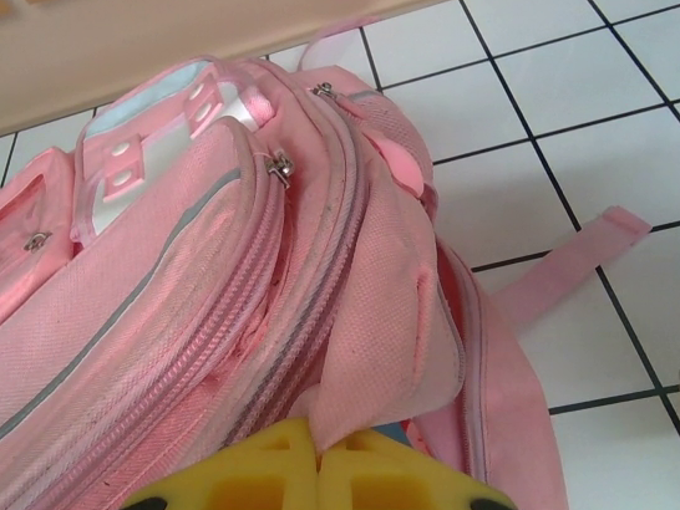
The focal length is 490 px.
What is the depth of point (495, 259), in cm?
33.6
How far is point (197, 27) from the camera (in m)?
0.513
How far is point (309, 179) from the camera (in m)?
0.144
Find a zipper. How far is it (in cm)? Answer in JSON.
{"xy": [243, 290], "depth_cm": 12.7}
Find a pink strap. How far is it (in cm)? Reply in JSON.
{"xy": [614, 231], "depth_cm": 32.5}
